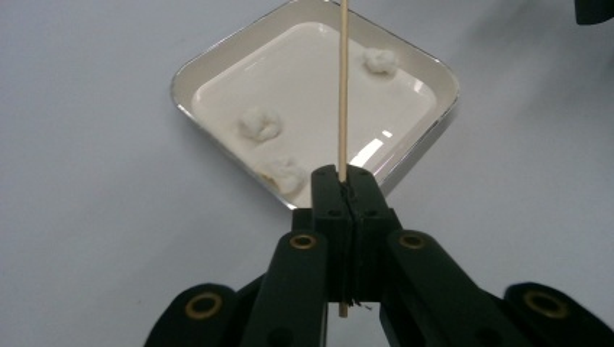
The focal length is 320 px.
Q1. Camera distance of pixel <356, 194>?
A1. It's 88 mm away.

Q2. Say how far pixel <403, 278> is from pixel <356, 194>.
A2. 30 mm or so.

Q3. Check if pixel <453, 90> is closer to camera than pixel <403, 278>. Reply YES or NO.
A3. NO.

